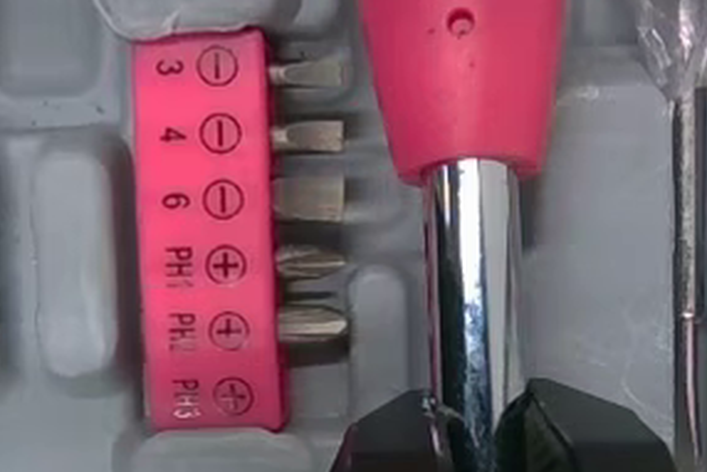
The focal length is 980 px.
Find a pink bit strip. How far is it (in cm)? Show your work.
Pixel: (201, 223)
Endpoints: (199, 35), (217, 428)
Span in the image = sqrt((217 - 199)^2 + (428 - 35)^2) = 393 px
True span: about 4.8 cm
Distance from the camera = focal length * true span / span in the image = 980 * 4.8 / 393 = 12.0 cm
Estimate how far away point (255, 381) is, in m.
0.122
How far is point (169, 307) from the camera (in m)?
0.121
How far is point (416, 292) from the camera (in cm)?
12.4
